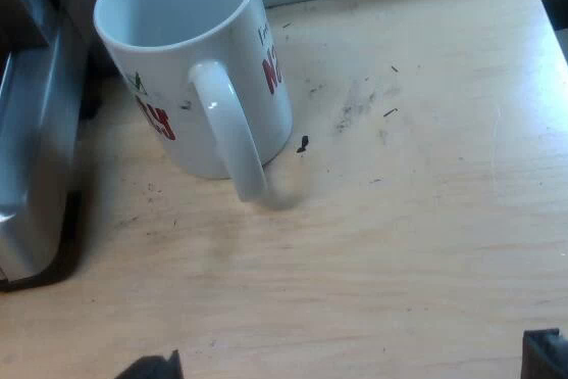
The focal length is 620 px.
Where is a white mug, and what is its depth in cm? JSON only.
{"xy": [194, 55], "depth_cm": 29.0}
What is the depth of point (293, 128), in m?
0.380
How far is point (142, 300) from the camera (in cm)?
32.8
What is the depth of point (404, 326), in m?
0.300
